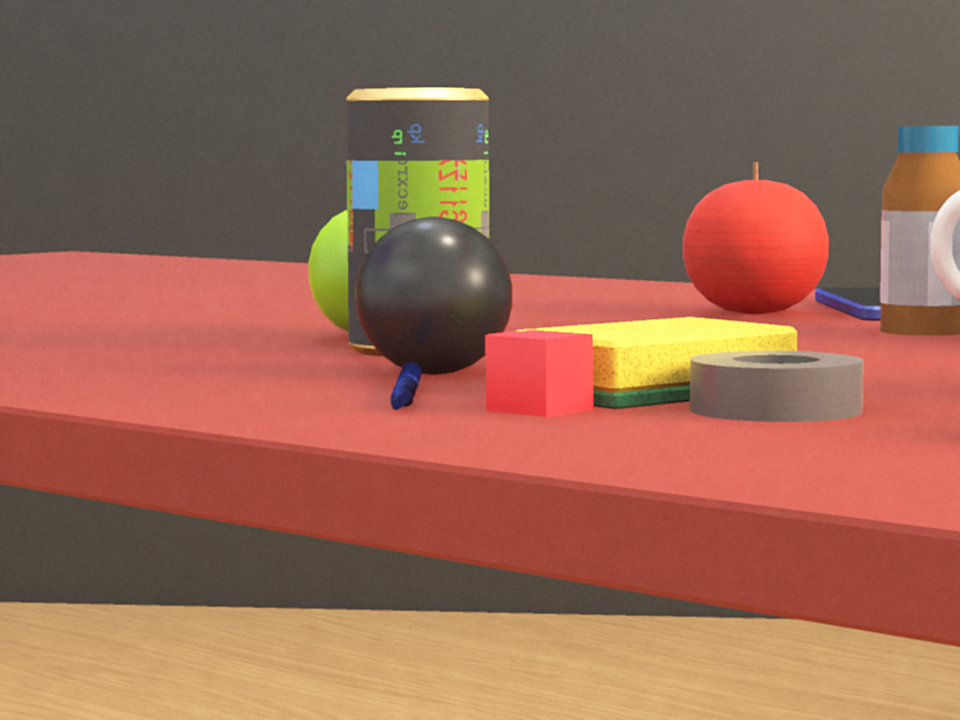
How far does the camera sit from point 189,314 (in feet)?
4.026

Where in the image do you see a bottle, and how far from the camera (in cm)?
(911, 233), 107.7 cm

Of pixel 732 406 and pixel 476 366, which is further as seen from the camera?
pixel 476 366

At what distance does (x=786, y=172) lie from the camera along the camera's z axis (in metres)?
3.672

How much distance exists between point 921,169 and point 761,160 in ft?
8.602

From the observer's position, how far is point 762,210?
117.7 centimetres

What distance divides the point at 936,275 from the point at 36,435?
1.597 feet

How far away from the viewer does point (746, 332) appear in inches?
32.79

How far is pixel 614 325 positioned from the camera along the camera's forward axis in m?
0.859

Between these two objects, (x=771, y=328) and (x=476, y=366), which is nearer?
(x=771, y=328)

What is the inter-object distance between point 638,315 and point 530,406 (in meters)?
0.438

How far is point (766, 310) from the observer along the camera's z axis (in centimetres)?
119.9

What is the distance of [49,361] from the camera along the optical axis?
3.193 ft

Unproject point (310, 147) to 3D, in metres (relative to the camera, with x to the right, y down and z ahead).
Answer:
(-0.296, -0.371, 3.762)

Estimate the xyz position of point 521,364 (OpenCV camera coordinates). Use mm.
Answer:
(15, 2, 779)

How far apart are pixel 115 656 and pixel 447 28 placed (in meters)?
1.202

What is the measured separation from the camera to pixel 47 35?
3.795 meters

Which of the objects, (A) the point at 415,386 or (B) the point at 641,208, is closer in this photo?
(A) the point at 415,386
